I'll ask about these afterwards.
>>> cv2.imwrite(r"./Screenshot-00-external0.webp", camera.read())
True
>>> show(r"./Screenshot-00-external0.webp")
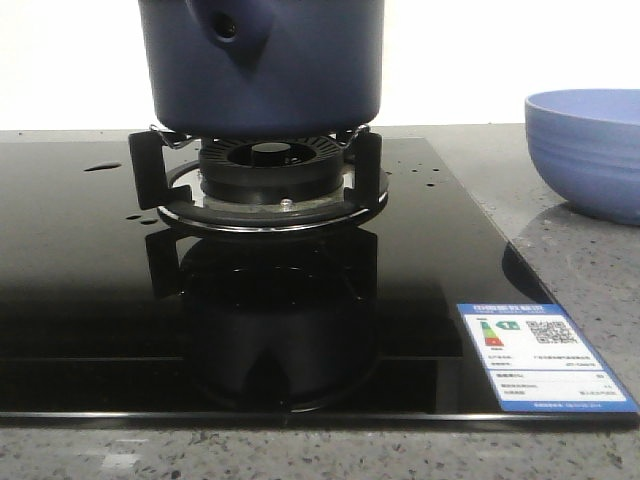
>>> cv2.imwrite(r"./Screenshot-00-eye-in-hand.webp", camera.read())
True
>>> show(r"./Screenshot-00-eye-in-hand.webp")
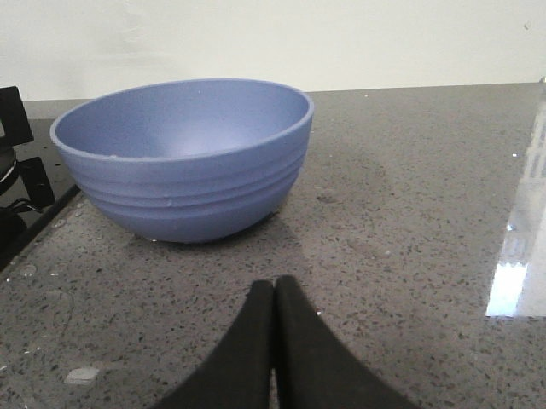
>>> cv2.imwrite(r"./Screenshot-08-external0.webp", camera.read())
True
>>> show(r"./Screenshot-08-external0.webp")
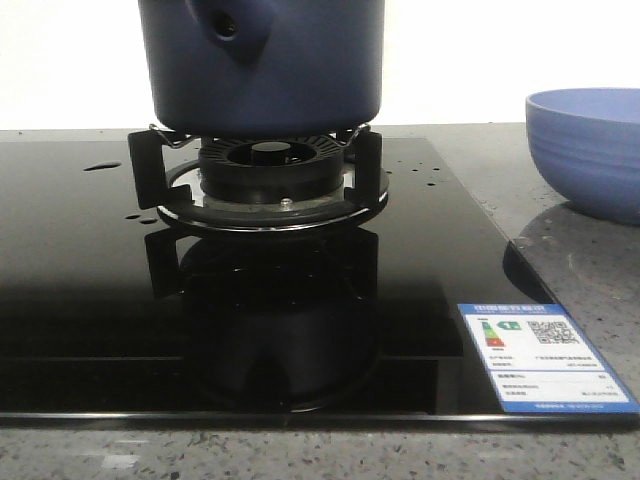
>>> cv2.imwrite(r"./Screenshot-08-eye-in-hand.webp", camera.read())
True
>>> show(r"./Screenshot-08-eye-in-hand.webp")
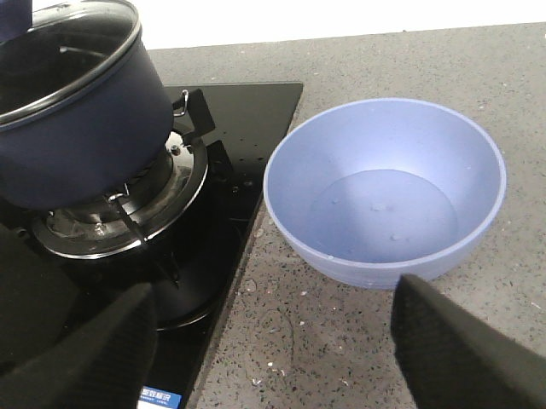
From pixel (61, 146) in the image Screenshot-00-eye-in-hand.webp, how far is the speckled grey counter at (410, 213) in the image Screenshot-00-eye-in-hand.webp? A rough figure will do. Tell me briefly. Best guess: 21 centimeters.
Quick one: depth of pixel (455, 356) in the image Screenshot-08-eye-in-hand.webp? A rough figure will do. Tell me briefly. Approximately 8 centimeters.
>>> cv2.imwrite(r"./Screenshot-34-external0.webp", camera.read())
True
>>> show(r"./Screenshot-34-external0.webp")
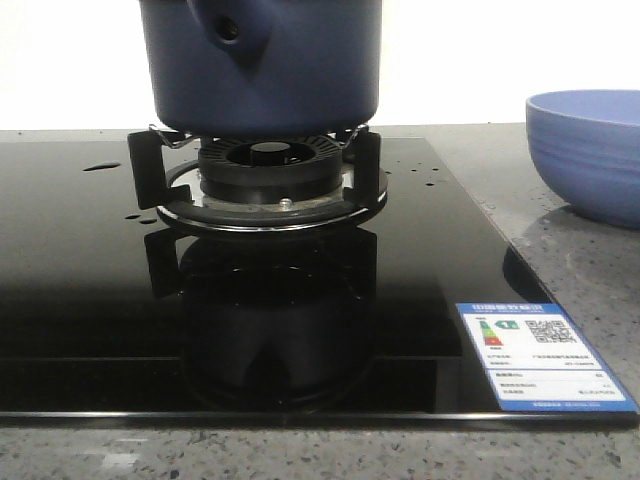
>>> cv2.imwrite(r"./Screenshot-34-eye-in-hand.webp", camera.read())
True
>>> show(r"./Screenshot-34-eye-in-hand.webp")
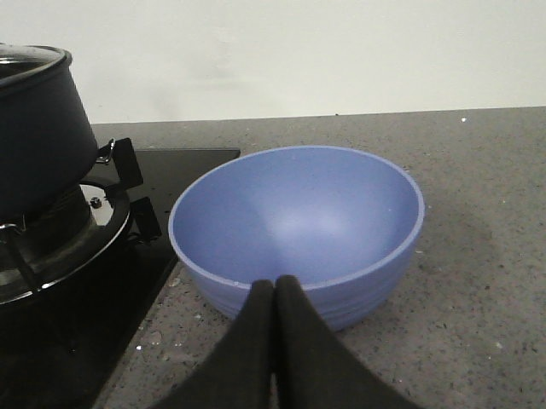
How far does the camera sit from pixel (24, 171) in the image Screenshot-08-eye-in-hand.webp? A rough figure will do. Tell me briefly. Roughly 29 centimeters from the viewpoint.
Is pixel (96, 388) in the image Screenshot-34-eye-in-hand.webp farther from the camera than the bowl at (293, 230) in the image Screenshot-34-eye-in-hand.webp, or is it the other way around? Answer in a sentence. The bowl at (293, 230) in the image Screenshot-34-eye-in-hand.webp, it's more distant.
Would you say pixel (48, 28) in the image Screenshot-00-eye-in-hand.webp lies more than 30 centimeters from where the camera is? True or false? True
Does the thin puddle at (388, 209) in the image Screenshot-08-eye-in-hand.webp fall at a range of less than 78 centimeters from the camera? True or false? True
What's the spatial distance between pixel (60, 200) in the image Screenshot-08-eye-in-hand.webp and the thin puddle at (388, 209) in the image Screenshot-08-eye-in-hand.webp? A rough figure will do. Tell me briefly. About 25 centimeters.
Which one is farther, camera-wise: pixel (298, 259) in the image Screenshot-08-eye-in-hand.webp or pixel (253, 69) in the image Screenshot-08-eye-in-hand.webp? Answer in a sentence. I think pixel (253, 69) in the image Screenshot-08-eye-in-hand.webp.
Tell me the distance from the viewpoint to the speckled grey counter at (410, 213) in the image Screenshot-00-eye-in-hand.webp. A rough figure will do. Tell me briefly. Close to 27 centimeters.
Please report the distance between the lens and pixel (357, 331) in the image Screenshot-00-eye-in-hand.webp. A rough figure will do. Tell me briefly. About 19 centimeters.
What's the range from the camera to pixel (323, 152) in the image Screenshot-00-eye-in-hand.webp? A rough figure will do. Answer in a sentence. It's about 37 centimeters away.
